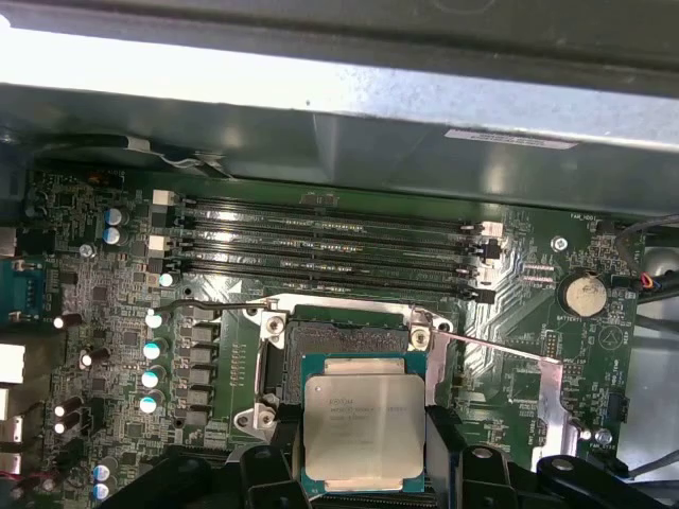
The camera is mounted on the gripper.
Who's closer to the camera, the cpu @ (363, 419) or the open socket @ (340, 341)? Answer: Of the cpu @ (363, 419) and the open socket @ (340, 341), the camera is closer to the cpu.
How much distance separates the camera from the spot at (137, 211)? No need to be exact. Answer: The distance between the lens and the spot at (137, 211) is 204 millimeters.
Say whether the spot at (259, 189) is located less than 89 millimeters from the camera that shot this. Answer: No.
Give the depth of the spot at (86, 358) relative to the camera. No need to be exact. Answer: From where the picture was taken, the spot at (86, 358) is about 196 millimeters away.
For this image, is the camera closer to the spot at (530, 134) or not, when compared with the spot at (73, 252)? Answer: Yes.
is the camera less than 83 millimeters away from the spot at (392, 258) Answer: No.
